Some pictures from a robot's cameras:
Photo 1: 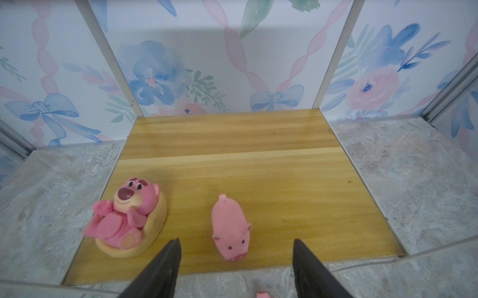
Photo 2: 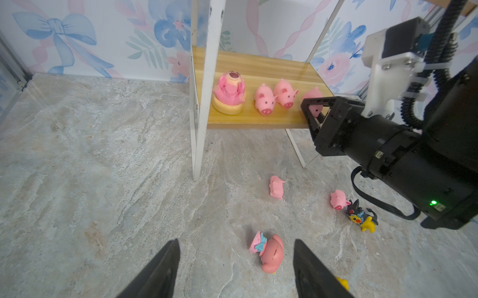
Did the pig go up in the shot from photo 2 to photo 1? no
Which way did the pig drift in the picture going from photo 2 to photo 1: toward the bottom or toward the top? toward the bottom
